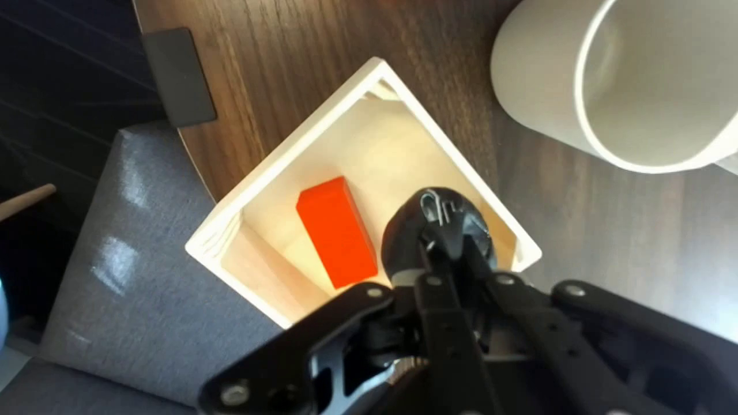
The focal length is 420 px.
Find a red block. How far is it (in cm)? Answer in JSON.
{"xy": [337, 234], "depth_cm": 24.8}
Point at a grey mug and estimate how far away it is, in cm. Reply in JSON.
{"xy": [542, 80], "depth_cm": 17.5}
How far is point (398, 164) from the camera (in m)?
0.26
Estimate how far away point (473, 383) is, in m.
0.08
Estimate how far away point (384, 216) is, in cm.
27.4
